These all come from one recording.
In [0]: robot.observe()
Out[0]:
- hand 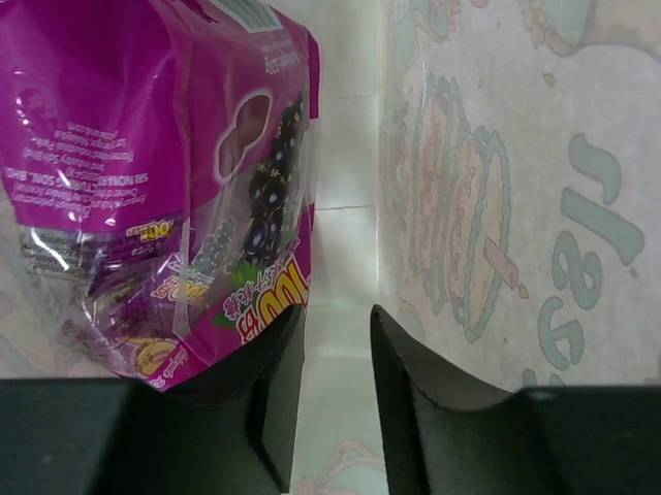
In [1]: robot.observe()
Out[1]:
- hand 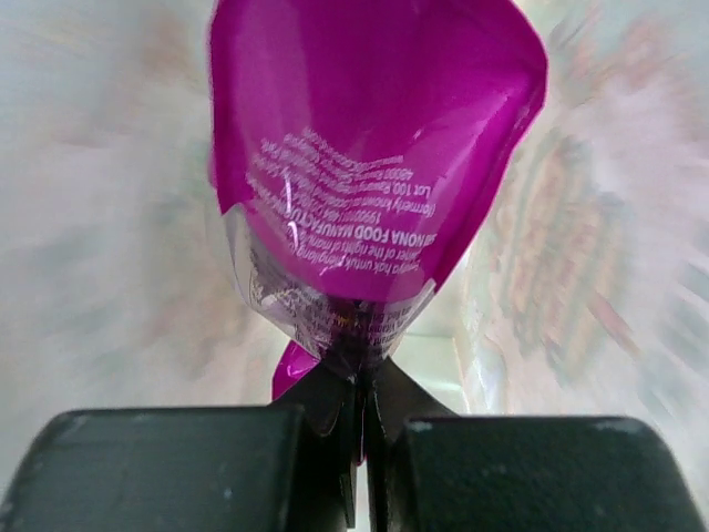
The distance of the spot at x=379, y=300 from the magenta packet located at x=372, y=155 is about 3.3 centimeters.
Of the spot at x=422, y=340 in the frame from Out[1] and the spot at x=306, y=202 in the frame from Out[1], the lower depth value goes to the spot at x=306, y=202 in the frame from Out[1].
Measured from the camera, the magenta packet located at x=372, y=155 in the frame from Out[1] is 9.8 centimeters away.
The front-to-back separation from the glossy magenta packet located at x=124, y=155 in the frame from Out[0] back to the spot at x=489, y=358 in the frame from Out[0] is 2.4 centimeters.
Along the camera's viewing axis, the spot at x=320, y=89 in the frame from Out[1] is 9.5 centimeters out.
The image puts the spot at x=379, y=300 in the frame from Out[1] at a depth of 9.9 centimeters.
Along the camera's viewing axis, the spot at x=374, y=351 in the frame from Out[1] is 10.5 centimeters out.
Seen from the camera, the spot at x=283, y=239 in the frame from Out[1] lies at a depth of 10.2 centimeters.
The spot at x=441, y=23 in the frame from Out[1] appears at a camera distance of 9.1 centimeters.
